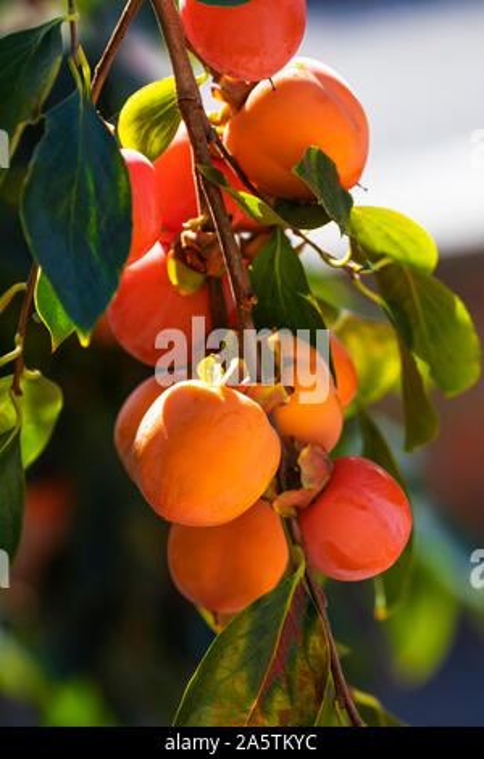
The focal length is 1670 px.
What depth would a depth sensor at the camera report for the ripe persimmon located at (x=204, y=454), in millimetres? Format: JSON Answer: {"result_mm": 736}
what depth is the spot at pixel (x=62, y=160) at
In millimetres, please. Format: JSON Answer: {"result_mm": 704}
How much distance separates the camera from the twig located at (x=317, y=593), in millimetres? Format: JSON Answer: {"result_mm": 793}
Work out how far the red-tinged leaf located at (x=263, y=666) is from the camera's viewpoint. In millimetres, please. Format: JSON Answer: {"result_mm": 781}
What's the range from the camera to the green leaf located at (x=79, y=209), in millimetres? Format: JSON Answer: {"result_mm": 695}
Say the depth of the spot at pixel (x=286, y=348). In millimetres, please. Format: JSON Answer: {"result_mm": 802}
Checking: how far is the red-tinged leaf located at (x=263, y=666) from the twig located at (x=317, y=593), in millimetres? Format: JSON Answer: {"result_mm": 43}
